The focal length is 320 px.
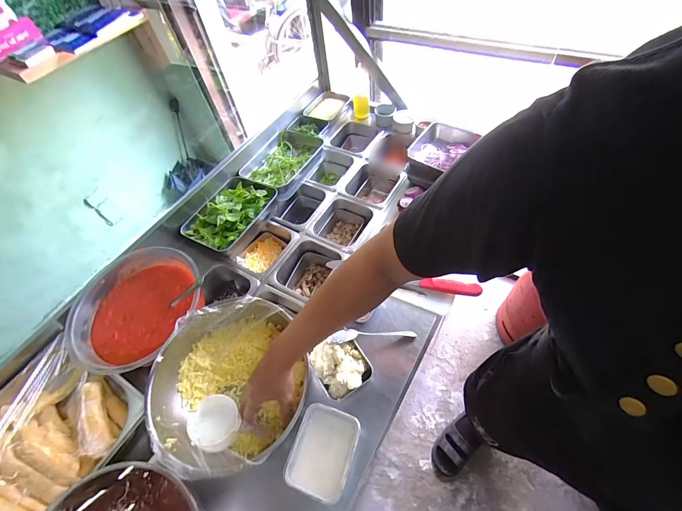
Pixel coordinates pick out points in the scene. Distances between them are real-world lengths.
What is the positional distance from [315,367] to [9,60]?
1564 mm

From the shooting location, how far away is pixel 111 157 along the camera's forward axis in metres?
1.676

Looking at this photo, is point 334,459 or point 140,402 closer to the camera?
point 334,459

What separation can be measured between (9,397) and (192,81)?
4.829ft

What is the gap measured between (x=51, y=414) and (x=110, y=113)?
1.417 metres

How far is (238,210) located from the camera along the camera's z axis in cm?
92.8

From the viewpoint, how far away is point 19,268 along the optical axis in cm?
155.3

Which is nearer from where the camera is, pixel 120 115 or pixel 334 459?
pixel 334 459

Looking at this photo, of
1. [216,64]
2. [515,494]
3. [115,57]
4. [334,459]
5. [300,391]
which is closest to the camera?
[334,459]

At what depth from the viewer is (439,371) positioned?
4.635 ft

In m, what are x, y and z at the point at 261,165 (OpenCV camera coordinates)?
(-0.267, -0.305, 1.070)

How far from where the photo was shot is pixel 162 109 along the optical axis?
168.1cm

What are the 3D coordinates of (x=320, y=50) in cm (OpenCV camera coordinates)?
(-7.0, -69.7, 108.4)

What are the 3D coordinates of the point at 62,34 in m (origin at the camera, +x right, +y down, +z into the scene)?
(-1.155, -0.918, 1.321)

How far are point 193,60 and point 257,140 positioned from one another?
2.592ft

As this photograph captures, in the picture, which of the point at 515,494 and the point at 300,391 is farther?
the point at 515,494

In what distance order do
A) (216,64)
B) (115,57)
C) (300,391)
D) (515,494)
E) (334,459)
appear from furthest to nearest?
(216,64) → (115,57) → (515,494) → (300,391) → (334,459)

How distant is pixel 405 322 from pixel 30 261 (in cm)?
190.2

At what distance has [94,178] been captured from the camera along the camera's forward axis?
167.2cm

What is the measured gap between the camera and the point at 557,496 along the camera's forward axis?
1144 millimetres

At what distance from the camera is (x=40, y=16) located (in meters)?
1.266

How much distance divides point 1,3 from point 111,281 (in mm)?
1278

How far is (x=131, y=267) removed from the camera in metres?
0.794
